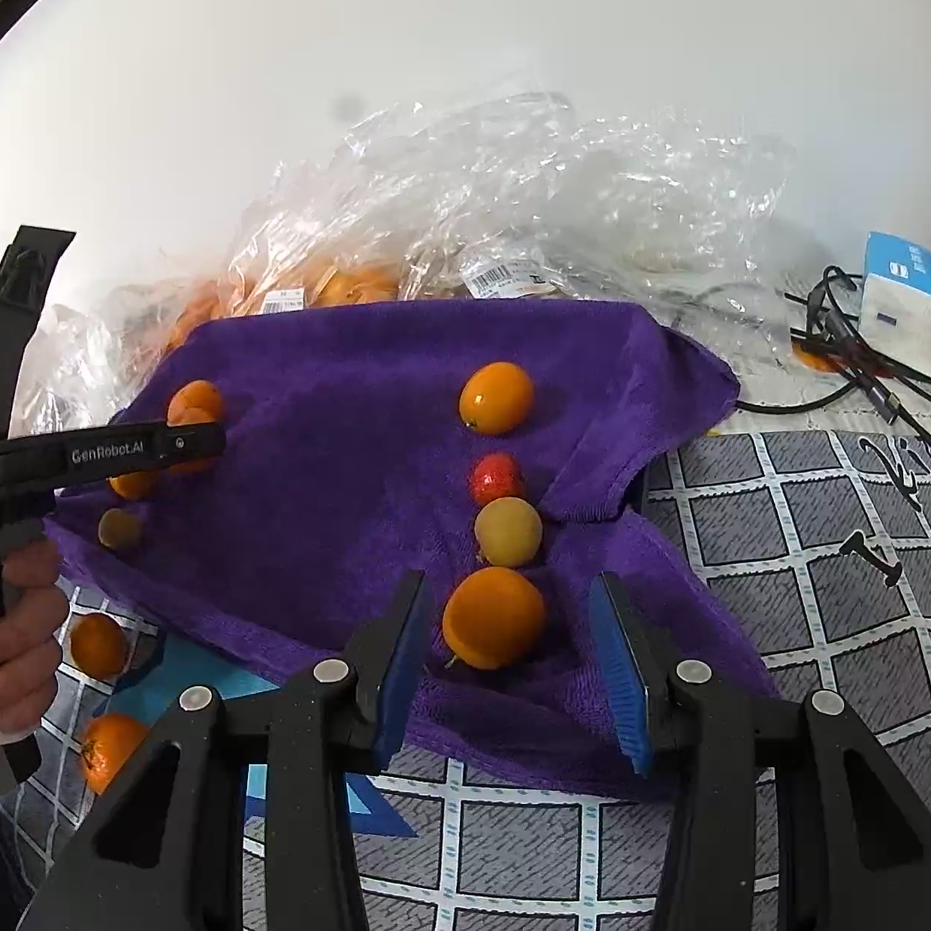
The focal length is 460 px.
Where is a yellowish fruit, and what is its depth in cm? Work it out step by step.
Location: (509, 531)
Opposite edges: (476, 542), (542, 523)
Apparent size = sqrt((542 - 476)^2 + (542 - 523)^2) = 69 px
Real size ≈ 2.4 cm
Depth = focal length * real size / apparent size = 460 * 2.4 / 69 = 16.0 cm
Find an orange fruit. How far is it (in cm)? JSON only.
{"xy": [494, 618], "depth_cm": 13.1}
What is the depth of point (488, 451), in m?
0.212
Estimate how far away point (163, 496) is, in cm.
21.9
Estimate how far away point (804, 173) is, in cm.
28.0
